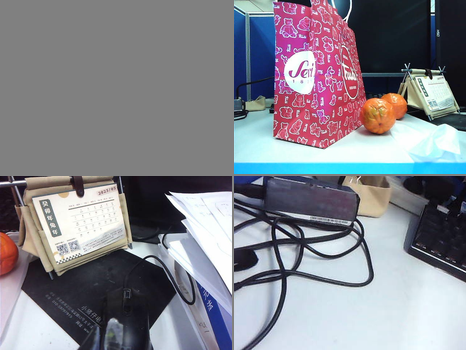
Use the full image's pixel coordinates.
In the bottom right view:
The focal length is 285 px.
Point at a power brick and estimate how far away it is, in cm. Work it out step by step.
Location: (309, 200)
Endpoints: (264, 190), (357, 208)
Apparent span = sqrt((357 - 264)^2 + (208 - 190)^2) = 95 px
True span: about 10.9 cm
Depth = focal length * true span / apparent span = 285 * 10.9 / 95 = 32.7 cm
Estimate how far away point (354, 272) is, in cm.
33.1
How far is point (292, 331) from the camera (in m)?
0.241
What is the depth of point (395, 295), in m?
0.331
